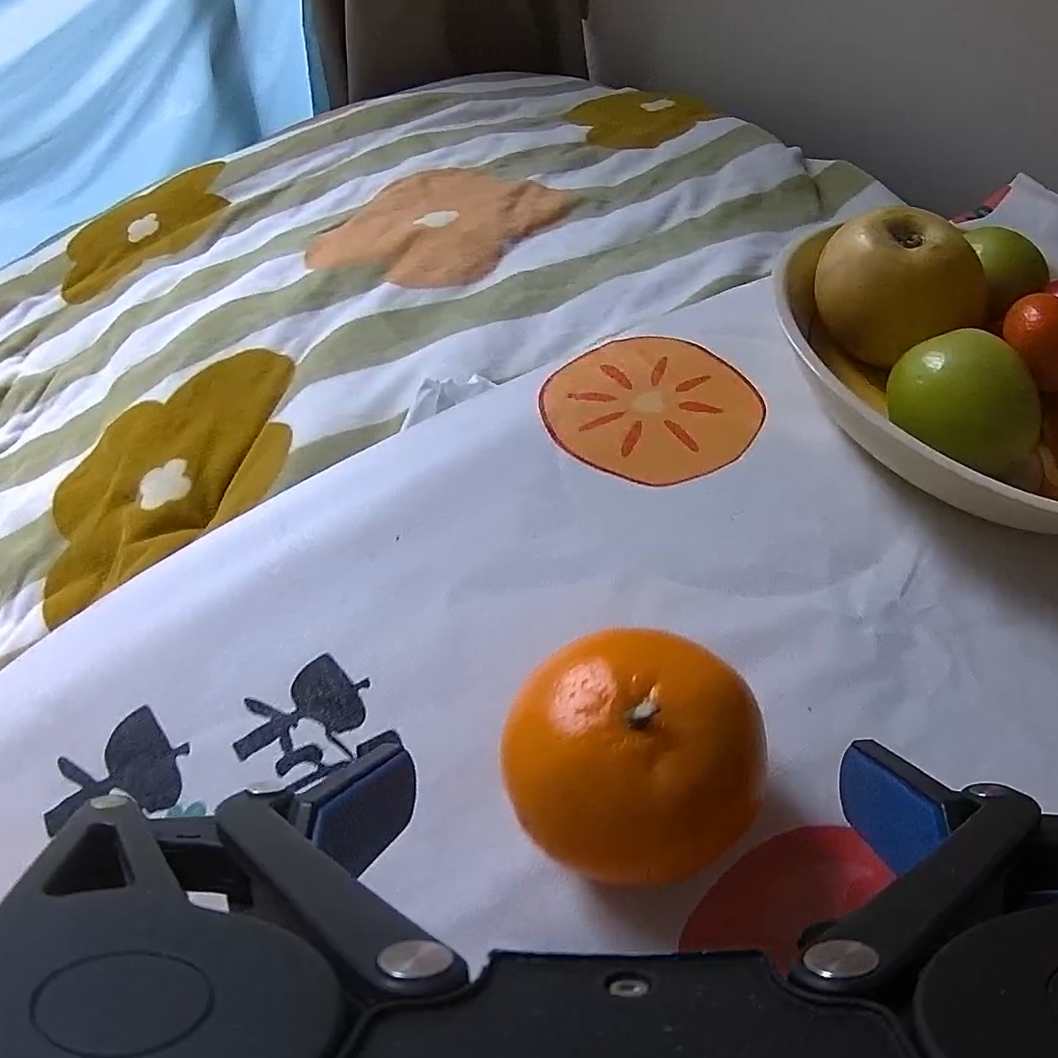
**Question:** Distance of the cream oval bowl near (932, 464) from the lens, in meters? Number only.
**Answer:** 0.213

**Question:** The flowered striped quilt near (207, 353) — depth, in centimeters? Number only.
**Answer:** 57.4

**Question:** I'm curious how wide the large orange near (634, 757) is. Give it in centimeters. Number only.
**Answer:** 5.9

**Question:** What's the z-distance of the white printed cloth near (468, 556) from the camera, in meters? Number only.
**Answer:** 0.229

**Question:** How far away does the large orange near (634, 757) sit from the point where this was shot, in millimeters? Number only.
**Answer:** 144

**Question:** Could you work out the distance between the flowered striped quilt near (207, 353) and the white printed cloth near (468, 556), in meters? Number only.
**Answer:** 0.535

